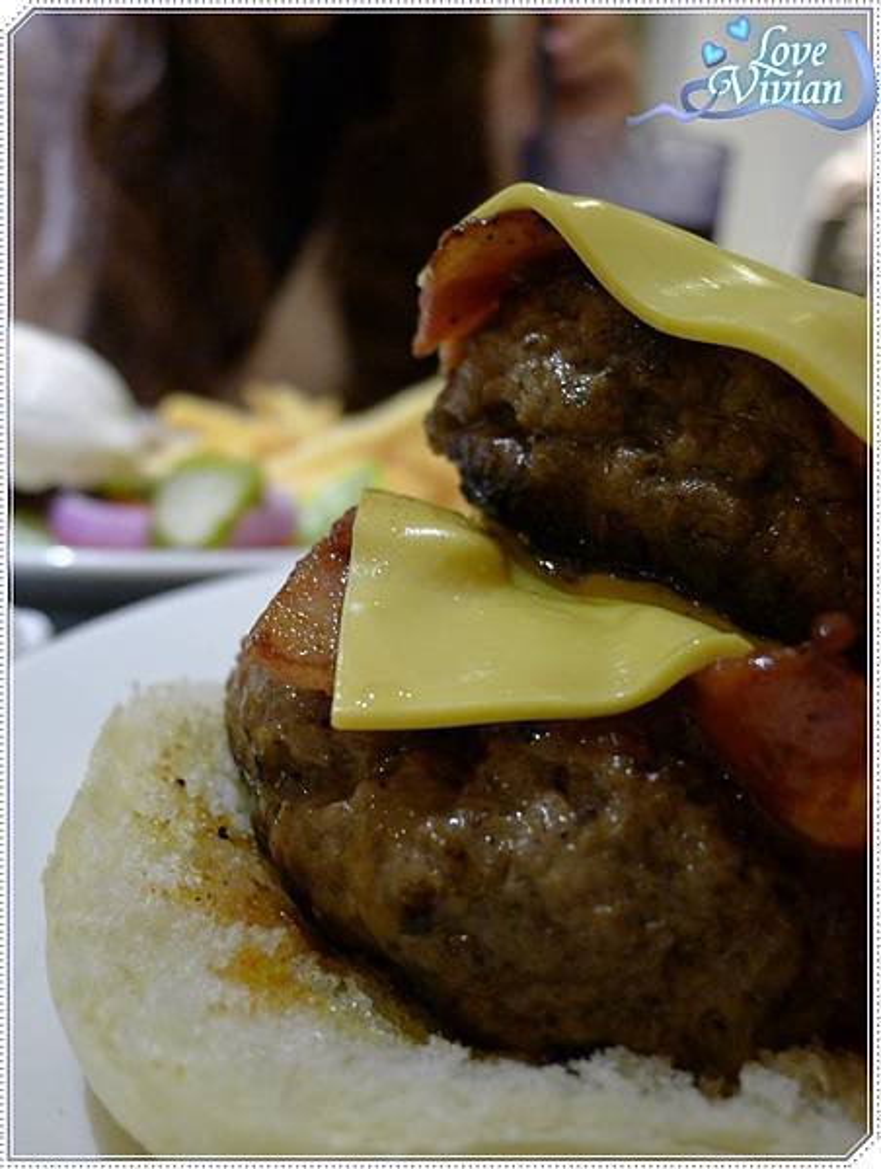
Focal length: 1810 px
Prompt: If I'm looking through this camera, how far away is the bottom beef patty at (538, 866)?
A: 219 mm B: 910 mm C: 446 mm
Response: A

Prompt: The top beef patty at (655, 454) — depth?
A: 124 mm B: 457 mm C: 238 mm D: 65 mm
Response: C

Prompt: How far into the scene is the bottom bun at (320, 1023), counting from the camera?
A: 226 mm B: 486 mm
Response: A

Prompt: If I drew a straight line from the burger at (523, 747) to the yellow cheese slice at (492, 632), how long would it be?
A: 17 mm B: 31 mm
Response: A

